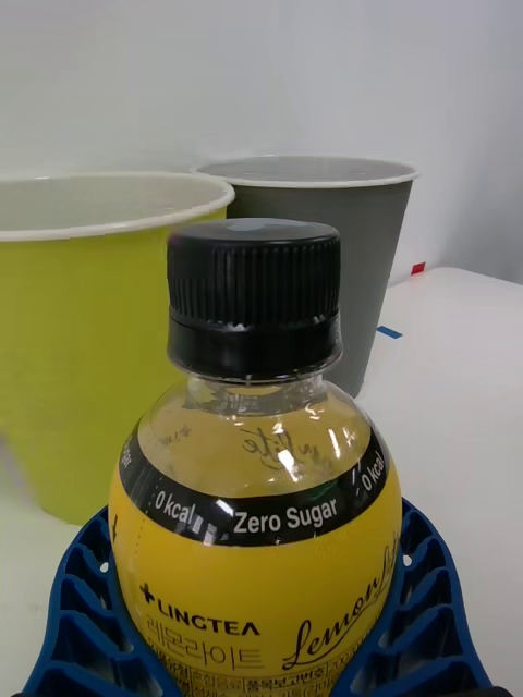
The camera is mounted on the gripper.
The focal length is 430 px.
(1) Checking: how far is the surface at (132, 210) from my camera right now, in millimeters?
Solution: 368
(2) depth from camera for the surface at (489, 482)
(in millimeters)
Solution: 359
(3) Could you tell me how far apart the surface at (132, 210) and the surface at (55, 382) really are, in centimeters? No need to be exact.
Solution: 18
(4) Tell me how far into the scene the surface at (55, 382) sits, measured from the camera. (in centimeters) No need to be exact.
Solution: 25
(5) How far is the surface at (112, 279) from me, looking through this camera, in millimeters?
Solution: 219
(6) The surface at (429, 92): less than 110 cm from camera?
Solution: Yes.
